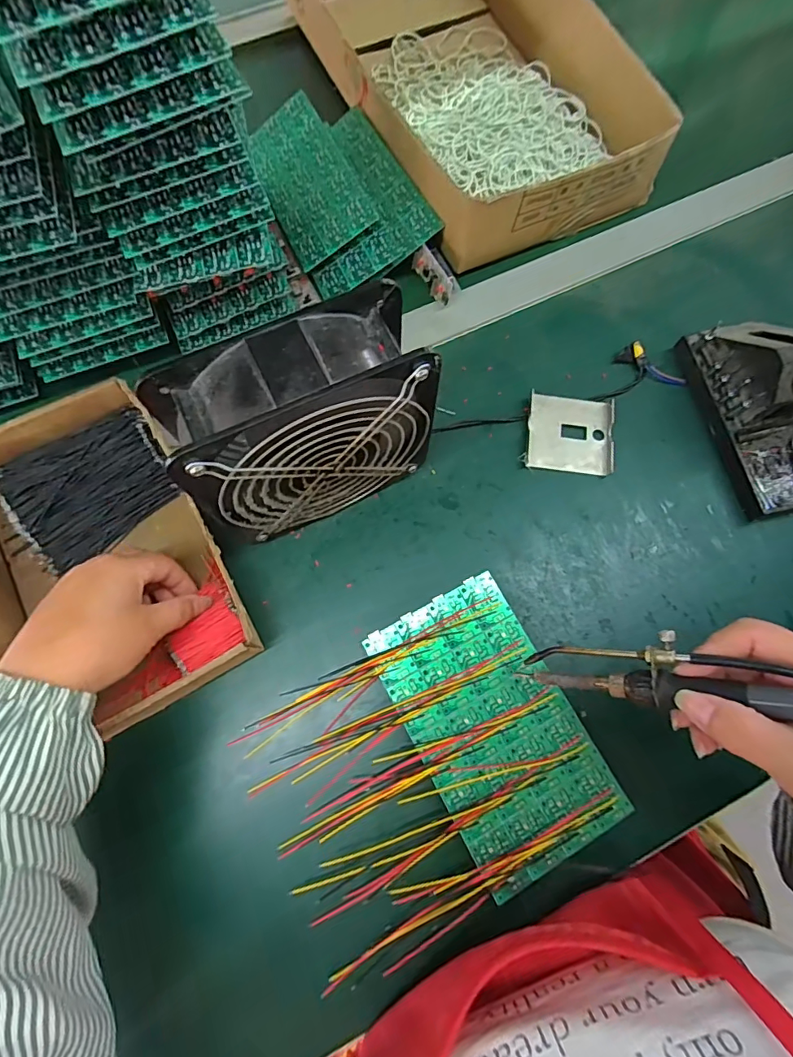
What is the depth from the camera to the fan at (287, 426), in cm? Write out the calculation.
Edge pixels: (167, 472), (442, 362)
Physical span across the line of sight ≈ 19.1 cm
Apparent span = √((442 - 167)² + (472 - 362)²) = 296 px
Focal length ≈ 480 px
Distance = focal length · physical span / apparent span = 480 · 19.1 / 296 = 31.0 cm
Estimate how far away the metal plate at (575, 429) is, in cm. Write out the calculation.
Edge pixels: (527, 434), (612, 434)
Physical span across the line of sight ≈ 6.9 cm
Apparent span = 612 - 527 = 85 px
Distance = focal length · physical span / apparent span = 480 · 6.9 / 85 = 39.0 cm
